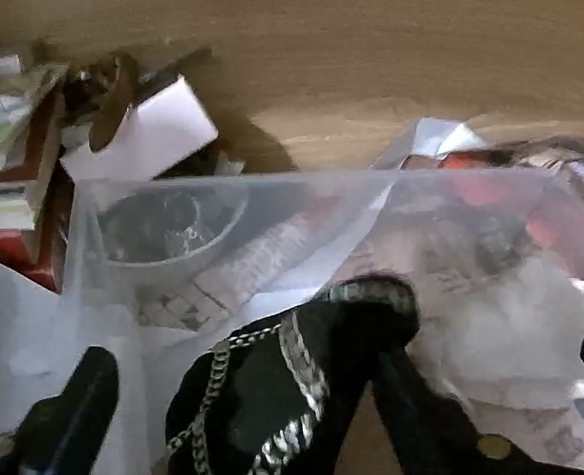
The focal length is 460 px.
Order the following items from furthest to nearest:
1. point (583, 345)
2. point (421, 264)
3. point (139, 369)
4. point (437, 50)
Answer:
point (437, 50) → point (421, 264) → point (139, 369) → point (583, 345)

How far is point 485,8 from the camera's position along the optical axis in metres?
0.286

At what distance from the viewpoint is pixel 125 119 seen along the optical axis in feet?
0.641

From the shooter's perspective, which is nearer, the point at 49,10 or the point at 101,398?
the point at 101,398

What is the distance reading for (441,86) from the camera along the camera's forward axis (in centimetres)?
32.4

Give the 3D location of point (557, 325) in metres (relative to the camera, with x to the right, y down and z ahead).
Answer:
(0.114, 0.037, 0.171)

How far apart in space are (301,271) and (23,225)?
0.144 meters

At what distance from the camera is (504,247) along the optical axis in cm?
28.6

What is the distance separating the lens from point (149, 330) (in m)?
0.214

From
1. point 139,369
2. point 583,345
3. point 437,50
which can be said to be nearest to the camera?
point 583,345

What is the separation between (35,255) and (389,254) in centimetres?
19.7

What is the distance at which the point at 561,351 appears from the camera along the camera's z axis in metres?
0.166

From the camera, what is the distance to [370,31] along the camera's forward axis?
0.914ft

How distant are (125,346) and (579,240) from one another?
240 mm

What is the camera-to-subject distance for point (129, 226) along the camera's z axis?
0.673 ft

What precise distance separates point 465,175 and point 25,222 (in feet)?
0.686

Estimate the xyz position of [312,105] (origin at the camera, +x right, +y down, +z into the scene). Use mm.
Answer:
(15, -89, 305)

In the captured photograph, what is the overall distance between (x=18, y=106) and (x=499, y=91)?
13.51 inches

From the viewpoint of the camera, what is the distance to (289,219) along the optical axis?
236 mm

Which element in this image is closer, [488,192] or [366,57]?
[488,192]

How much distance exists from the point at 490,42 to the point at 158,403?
1.073 ft

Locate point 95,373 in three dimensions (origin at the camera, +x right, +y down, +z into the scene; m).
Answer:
(-0.045, 0.032, 0.097)

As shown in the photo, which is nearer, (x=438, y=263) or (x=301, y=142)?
(x=438, y=263)
